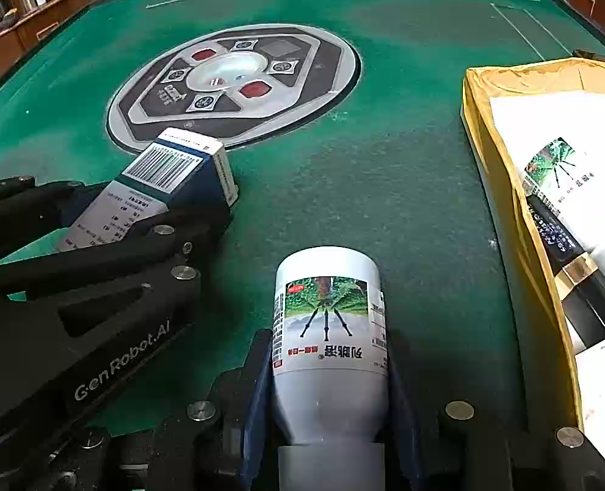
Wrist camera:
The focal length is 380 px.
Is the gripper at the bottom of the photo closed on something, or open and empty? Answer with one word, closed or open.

Closed

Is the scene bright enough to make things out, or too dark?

Bright enough to make things out

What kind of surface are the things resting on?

A green tabletop

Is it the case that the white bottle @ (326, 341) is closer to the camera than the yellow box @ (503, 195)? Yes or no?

Yes

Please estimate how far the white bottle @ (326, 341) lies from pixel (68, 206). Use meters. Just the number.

0.113

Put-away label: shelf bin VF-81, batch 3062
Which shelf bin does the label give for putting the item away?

The label gives shelf bin VF-81.

